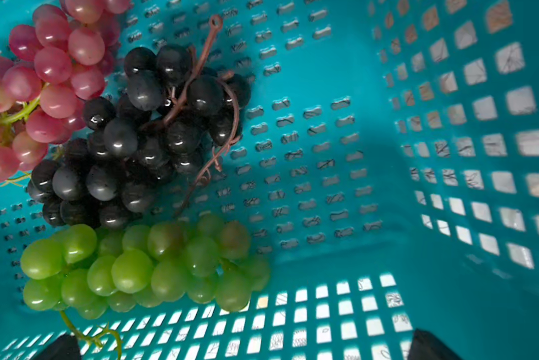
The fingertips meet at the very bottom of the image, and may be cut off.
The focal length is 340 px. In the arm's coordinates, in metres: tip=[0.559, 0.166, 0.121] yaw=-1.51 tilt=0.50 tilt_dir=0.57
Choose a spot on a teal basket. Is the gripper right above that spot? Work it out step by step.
Teal basket: at (483, 179)
Going straight down, the gripper lands at: (287, 249)
Error right in the image: about 0.075 m
Error up in the image: about 0.046 m
Image right, in the arm's axes = (cos(yaw), sin(yaw)) = (cos(-1.51), sin(-1.51)) = (0.061, -0.998)
Image up, in the arm's axes = (-sin(yaw), cos(yaw)) = (0.998, 0.061)
Move = error right * image right + error up * image up = 0.075 * (0.061, -0.998) + 0.046 * (0.998, 0.061) = (0.050, -0.072) m
Target = tip + move = (0.559, 0.166) + (0.050, -0.072) = (0.609, 0.094) m
Distance to move = sqrt(0.050^2 + (-0.072)^2) = 0.088 m
Lined up (within 0.02 m)? 0.088 >= 0.02, so no
